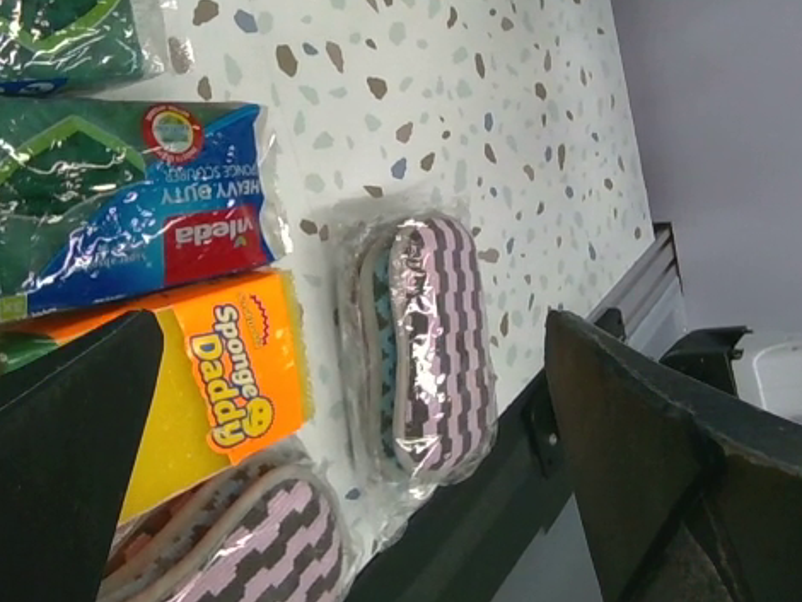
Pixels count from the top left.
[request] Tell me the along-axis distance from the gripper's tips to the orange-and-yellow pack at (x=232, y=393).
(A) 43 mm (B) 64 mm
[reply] A
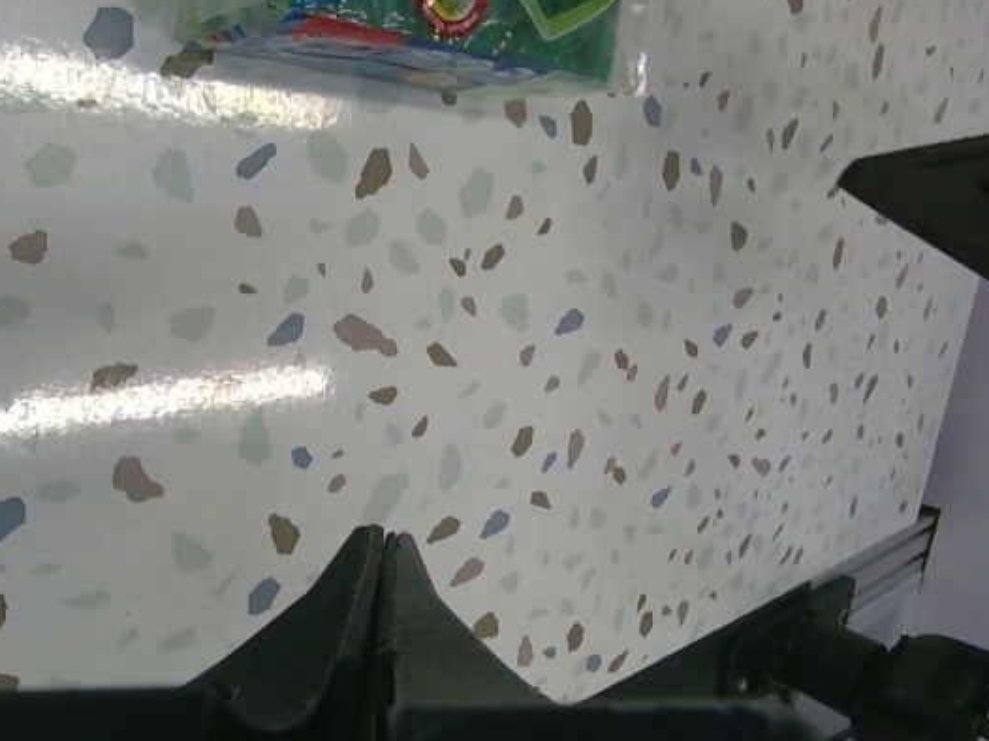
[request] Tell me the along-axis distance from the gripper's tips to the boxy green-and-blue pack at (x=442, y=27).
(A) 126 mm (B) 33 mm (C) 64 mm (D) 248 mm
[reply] A
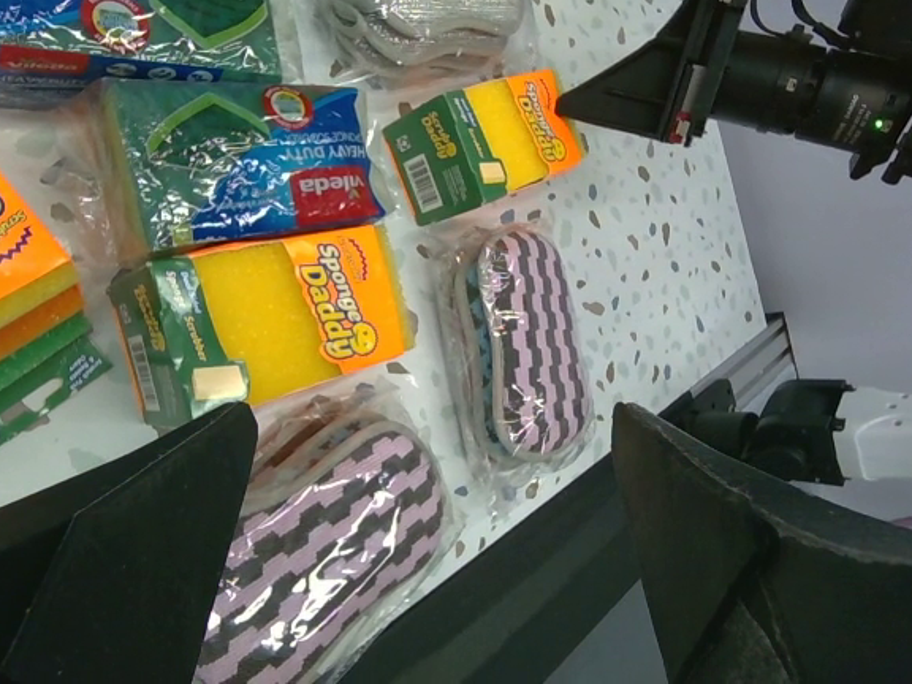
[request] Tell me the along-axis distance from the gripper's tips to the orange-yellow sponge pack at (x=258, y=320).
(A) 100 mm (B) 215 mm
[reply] A
